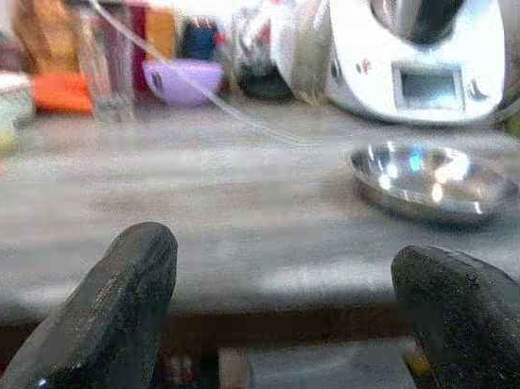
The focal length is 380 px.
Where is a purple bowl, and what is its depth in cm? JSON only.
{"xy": [165, 84], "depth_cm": 62.9}
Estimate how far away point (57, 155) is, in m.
0.428
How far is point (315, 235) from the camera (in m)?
0.301
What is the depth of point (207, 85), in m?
0.657
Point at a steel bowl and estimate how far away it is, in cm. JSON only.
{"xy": [428, 183], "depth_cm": 39.1}
